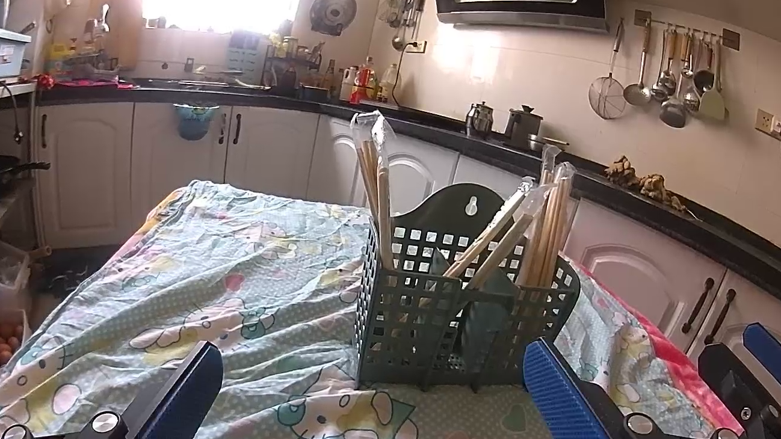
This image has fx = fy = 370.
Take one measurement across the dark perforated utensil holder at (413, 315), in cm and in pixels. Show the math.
Real size ≈ 17.5 cm
Edges: (463, 384), (470, 184)
Size in the image = sqrt((470 - 463)^2 + (384 - 184)^2) = 200 px
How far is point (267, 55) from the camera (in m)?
1.816
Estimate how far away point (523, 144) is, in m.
1.280
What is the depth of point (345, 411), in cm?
25.2
